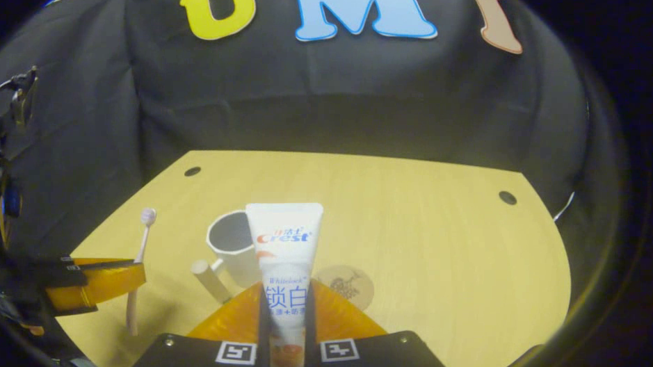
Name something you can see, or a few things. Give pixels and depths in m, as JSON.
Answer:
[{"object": "toothpaste", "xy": [284, 263], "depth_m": 0.113}]

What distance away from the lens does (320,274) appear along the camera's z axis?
277 mm

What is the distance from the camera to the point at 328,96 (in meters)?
0.541

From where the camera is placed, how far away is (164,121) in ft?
2.345

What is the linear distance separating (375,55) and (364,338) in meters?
0.561

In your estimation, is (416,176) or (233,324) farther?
(416,176)

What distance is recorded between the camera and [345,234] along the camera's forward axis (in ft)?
1.176

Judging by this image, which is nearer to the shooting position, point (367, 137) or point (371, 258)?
point (371, 258)

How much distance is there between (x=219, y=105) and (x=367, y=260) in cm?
66.7

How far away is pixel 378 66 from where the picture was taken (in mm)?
453

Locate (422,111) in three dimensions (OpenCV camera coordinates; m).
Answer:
(0.239, -0.195, 0.483)

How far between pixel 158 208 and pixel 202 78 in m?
0.498

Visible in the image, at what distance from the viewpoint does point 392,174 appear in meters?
0.533

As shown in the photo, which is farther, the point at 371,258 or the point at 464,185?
the point at 464,185

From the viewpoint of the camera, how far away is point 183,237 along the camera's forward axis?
1.147 feet

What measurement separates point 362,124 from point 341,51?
221mm

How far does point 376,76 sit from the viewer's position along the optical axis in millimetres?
469

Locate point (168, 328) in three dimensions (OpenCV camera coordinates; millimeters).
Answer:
(-201, 225, 182)
